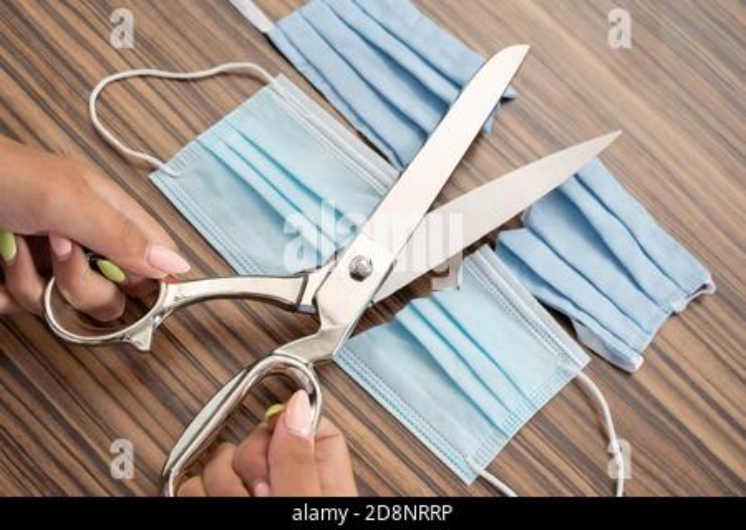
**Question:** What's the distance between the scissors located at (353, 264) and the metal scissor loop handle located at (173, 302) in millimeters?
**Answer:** 94

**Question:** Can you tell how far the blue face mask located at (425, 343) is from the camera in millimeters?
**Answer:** 730

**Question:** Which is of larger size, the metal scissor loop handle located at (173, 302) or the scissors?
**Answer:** scissors

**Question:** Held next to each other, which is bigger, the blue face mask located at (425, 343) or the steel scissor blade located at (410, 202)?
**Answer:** blue face mask

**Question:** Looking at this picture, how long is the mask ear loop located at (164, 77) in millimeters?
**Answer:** 96

